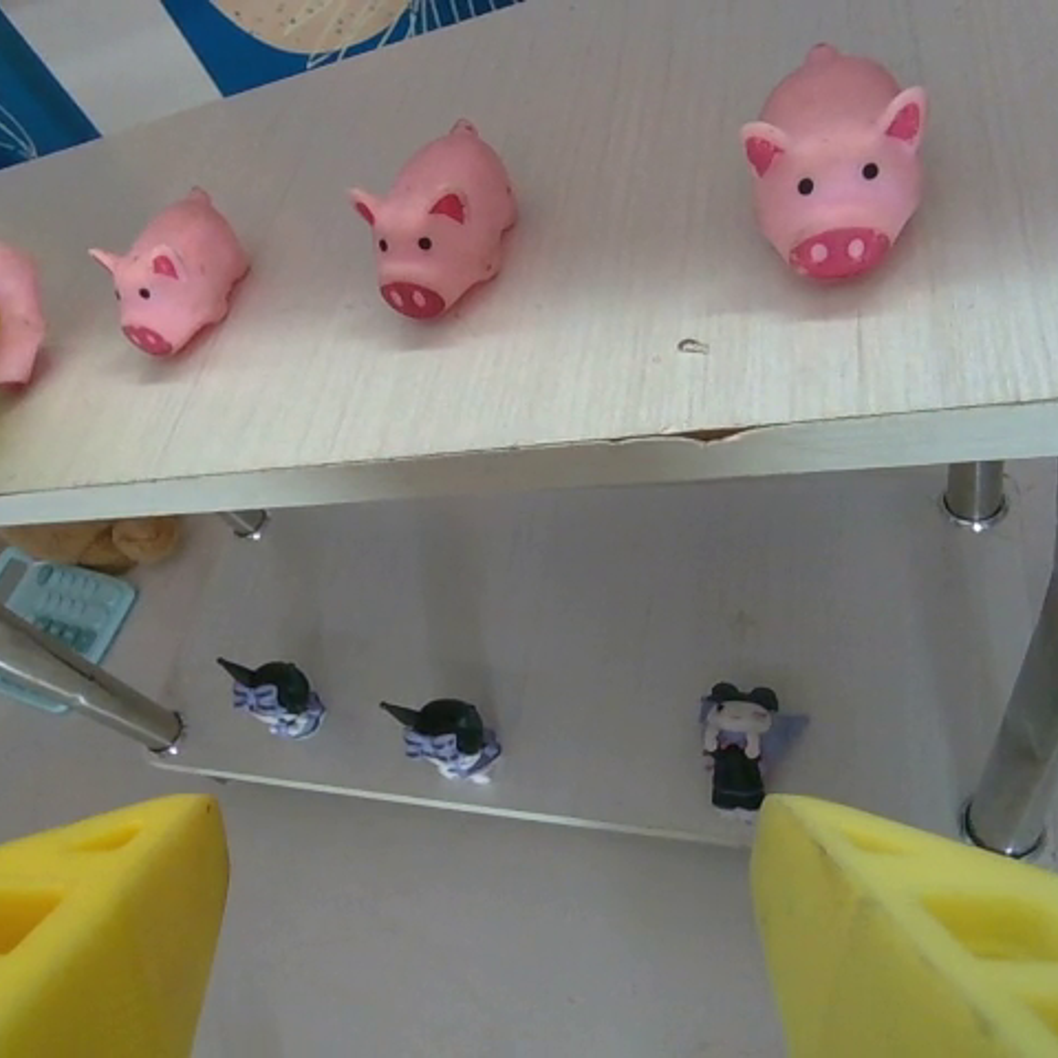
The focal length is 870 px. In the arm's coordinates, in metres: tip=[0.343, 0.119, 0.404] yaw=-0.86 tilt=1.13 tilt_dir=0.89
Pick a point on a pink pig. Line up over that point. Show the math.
Pink pig: at (832, 144)
Spot straight below the gripper: (594, 919)
Offset right in the picture ≈ 0.062 m
Offset up in the picture ≈ 0.123 m
Picture right, in the arm's axes = (cos(yaw), sin(yaw)) = (cos(-0.86), sin(-0.86)) = (0.652, -0.758)
Picture up, in the arm's axes = (-sin(yaw), cos(yaw)) = (0.758, 0.652)
Move = offset right × picture right + offset up × picture up = 0.062 × (0.652, -0.758) + 0.123 × (0.758, 0.652) = (0.134, 0.033) m
New position = tip + move = (0.343, 0.119) + (0.134, 0.033) = (0.477, 0.152) m
Distance to move = √(0.134² + 0.033²) = 0.138 m
Lined up to begin with (within 0.02 m)? 0.138 ≥ 0.02, so no
